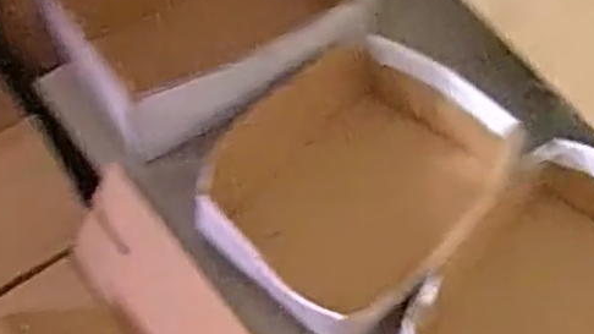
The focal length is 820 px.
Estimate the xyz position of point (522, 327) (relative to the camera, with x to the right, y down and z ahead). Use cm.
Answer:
(17.3, 12.4, 63.9)

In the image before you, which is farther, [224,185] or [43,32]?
[43,32]

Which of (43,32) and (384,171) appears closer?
(384,171)

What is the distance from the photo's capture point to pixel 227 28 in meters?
0.924

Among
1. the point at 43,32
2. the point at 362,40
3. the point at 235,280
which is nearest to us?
the point at 235,280

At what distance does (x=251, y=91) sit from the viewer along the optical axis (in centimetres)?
68.9

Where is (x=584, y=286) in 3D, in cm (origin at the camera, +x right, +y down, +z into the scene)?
(22.2, 9.3, 64.3)

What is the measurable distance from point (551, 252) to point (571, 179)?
0.195 feet

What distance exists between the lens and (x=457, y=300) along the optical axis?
646 mm

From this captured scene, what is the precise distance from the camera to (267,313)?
2.053 feet

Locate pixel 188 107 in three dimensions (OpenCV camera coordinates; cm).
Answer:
(-9.1, -5.0, 68.2)

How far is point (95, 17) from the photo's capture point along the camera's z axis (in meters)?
0.855

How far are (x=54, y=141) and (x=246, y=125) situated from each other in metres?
0.238

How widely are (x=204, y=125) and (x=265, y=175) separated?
7.6 cm

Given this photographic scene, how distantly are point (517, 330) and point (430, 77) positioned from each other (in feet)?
0.702

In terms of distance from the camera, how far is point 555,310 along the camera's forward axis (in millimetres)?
640

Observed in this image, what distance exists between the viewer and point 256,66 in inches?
26.52

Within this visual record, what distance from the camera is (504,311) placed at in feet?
2.112

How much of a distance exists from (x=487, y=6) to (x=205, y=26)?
0.320 meters

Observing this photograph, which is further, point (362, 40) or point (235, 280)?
point (362, 40)

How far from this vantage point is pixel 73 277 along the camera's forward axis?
0.703m

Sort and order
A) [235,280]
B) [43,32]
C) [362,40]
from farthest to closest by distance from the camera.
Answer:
[43,32], [362,40], [235,280]

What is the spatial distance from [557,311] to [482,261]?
6.7 centimetres
